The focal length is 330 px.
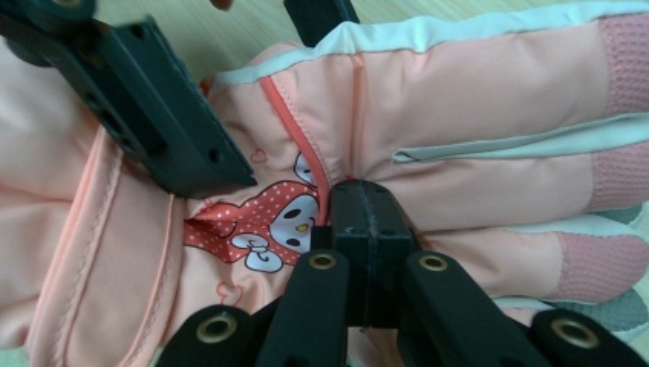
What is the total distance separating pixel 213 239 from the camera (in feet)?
0.445

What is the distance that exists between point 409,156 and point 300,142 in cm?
3.2

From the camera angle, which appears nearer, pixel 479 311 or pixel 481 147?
pixel 479 311

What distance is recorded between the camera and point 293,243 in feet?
0.428

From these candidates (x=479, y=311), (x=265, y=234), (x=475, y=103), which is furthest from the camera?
(x=265, y=234)

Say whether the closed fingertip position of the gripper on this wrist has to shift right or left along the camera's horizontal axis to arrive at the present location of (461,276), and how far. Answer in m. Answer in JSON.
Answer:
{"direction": "right", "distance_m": 0.018}

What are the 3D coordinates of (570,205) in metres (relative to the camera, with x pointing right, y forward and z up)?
(0.071, 0.095, -0.007)

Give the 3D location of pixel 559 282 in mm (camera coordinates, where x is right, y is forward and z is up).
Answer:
(69, 96, -29)

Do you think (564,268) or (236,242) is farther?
(236,242)

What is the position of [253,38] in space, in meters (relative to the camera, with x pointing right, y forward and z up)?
(-0.041, 0.192, 0.084)

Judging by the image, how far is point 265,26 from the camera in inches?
7.71

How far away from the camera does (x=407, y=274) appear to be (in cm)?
6.8

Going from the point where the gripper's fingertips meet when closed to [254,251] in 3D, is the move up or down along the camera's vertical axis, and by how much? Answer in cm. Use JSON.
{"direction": "down", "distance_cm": 2.0}

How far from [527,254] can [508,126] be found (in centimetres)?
3.9

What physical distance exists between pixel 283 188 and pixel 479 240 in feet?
0.225

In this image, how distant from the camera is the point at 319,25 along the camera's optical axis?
0.430 feet

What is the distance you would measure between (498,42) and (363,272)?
0.072 m

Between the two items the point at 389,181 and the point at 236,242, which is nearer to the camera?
the point at 389,181

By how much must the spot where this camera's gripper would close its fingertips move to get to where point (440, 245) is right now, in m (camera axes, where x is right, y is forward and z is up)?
(0.031, 0.001, -0.015)

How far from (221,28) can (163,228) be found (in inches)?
5.01

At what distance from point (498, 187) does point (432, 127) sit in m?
0.026

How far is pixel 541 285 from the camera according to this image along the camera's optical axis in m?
0.097

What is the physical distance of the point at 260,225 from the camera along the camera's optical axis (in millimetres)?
130

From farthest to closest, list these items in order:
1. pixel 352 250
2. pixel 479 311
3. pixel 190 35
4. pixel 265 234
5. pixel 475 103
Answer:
pixel 190 35
pixel 265 234
pixel 475 103
pixel 352 250
pixel 479 311

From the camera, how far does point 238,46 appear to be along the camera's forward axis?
190 millimetres

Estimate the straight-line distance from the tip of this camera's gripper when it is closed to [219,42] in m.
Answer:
0.139

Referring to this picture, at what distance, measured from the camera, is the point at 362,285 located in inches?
3.09
